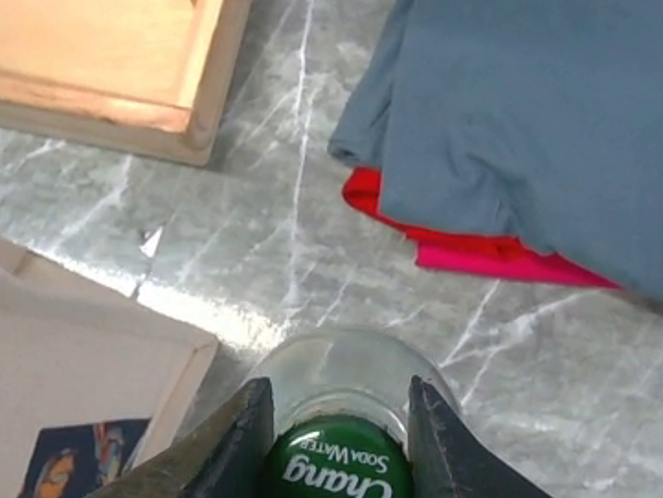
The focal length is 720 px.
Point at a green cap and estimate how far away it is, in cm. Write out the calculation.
Pixel: (337, 476)
Opposite edges: (261, 492), (412, 492)
Apparent size = 412 - 261 = 151 px
Physical size ≈ 2.6 cm
Depth = focal length · physical size / apparent size = 720 · 2.6 / 151 = 12.4 cm
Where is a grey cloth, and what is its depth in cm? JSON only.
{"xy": [614, 78], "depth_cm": 40.0}
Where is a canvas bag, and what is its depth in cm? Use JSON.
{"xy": [2, 372], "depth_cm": 23.1}
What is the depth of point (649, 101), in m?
0.40
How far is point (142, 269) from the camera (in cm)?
44.5
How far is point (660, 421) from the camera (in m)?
0.43
